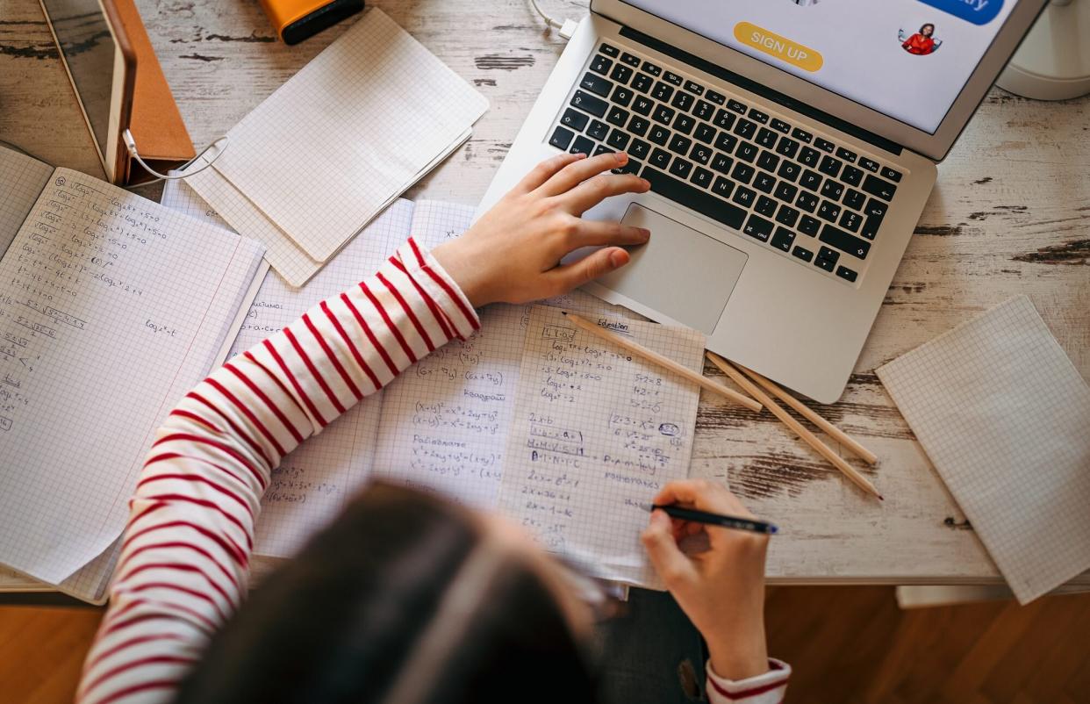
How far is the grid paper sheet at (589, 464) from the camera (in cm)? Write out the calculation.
Edge pixels: (645, 321), (603, 577)
Physical size across the line of sight ≈ 25.2 cm
Apparent size = √((645 - 603)² + (577 - 321)²) = 259 px
Focal length ≈ 740 px
Depth = focal length × physical size / apparent size = 740 × 25.2 / 259 = 72.0 cm
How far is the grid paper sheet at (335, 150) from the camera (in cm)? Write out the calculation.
Edge pixels: (260, 211), (436, 56)
Physical size across the line of sight ≈ 25.2 cm
Apparent size = √((436 - 260)² + (211 - 56)²) = 235 px
Depth = focal length × physical size / apparent size = 740 × 25.2 / 235 = 79.4 cm
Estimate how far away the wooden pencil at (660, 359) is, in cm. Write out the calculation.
Edge pixels: (566, 315), (761, 410)
Physical size across the line of sight ≈ 21.5 cm
Apparent size = √((761 - 566)² + (410 - 315)²) = 217 px
Depth = focal length × physical size / apparent size = 740 × 21.5 / 217 = 73.3 cm
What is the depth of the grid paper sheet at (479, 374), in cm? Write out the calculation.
Edge pixels: (474, 209), (429, 484)
Physical size across the line of sight ≈ 27.2 cm
Apparent size = √((474 - 429)² + (484 - 209)²) = 279 px
Depth = focal length × physical size / apparent size = 740 × 27.2 / 279 = 72.1 cm
